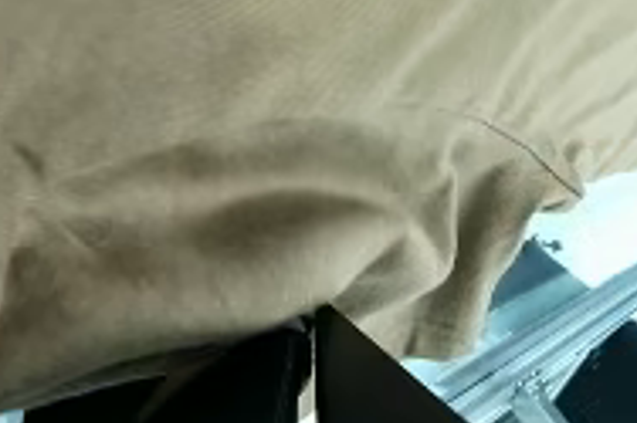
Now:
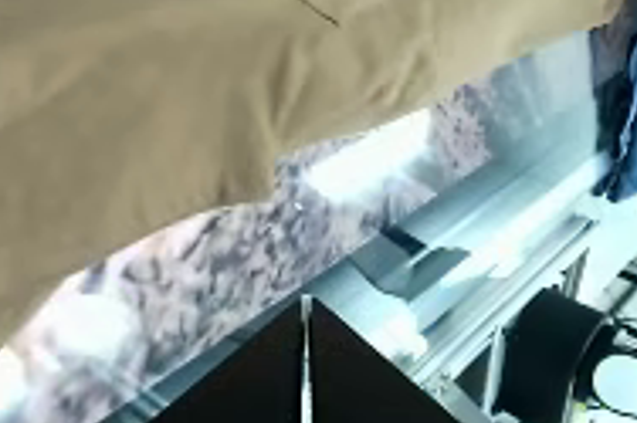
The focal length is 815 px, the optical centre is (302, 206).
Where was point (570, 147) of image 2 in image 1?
out of view
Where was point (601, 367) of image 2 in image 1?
out of view
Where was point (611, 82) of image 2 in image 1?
out of view
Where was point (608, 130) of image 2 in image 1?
out of view
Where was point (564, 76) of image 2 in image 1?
out of view
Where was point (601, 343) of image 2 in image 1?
out of view
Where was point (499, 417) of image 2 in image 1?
out of view
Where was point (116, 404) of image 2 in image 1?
on the gripper
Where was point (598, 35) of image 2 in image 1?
out of view
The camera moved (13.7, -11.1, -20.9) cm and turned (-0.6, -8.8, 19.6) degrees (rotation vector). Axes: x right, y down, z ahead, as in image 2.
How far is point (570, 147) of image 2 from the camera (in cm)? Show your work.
Same point in image 1: out of view, so can't triangulate
Depth by eye ≈ 80.8 cm
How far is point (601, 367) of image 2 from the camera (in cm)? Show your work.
Same point in image 1: out of view, so can't triangulate
Depth by eye ≈ 74.9 cm
